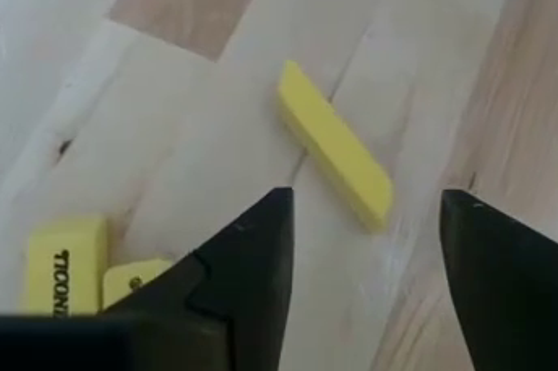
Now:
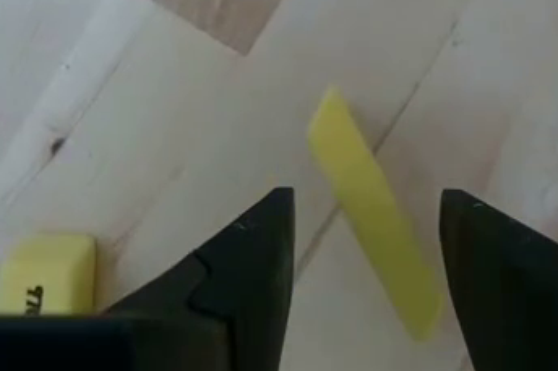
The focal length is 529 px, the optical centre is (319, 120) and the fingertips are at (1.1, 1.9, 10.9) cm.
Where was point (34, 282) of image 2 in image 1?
[61, 249]
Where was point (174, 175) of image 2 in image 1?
[167, 155]
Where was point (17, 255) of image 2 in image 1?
[41, 231]
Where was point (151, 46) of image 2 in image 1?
[139, 63]
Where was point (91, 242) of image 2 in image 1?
[103, 217]
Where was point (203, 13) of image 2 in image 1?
[179, 35]
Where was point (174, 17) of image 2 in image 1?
[156, 39]
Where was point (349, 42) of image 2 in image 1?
[293, 43]
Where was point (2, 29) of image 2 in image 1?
[7, 65]
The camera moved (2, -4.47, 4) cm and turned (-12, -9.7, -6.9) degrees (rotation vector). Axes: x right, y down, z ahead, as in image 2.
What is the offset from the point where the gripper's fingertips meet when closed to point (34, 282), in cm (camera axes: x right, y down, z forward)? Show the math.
In image 1: (61, 249)
Lens distortion: small
Corrected for the turn = (61, 249) rotated by (12, 9.7, 6.9) degrees = (163, 107)
Shift in y = 107 - 282 = -175 px
Pixels from centre = 107 - 120 = -13 px
Depth = (focal length * move down - pixels from centre * move ahead) / shift = (529 * (-4.47) - (-13) * 4) / (-175) = (-2364.63 - (-52)) / (-175) = -2312.63 / (-175) = 13.2 cm
Right of the camera = (x - centre x) * depth / focal length = (34 - 319) * 13.2 / 529 = -7.1 cm
Down from the camera = (y - centre y) * depth / focal length = (282 - 120) * 13.2 / 529 = 4.0 cm
Offset = (right, down, depth) - fingertips = (-7.1, 4.0, 13.2) - (1.1, 1.9, 10.9) = (-8.2, 2.1, 2.3) cm
Would closing now pinch that exact spot? no
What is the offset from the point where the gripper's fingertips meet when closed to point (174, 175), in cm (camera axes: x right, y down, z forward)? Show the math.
In image 1: (167, 155)
Lens distortion: small
Corrected for the turn = (167, 155) rotated by (12, 9.7, 6.9) degrees = (263, 31)
Shift in y = 31 - 175 = -144 px
Pixels from centre = 31 - 120 = -89 px
Depth = (focal length * move down - pixels from centre * move ahead) / shift = (529 * (-4.47) - (-89) * 4) / (-144) = (-2364.63 - (-356)) / (-144) = -2008.63 / (-144) = 13.9 cm
Right of the camera = (x - centre x) * depth / focal length = (174 - 319) * 13.9 / 529 = -3.8 cm
Down from the camera = (y - centre y) * depth / focal length = (175 - 120) * 13.9 / 529 = 1.4 cm
Offset = (right, down, depth) - fingertips = (-3.8, 1.4, 13.9) - (1.1, 1.9, 10.9) = (-4.9, -0.5, 3.0) cm
Would closing now pinch that exact spot? no
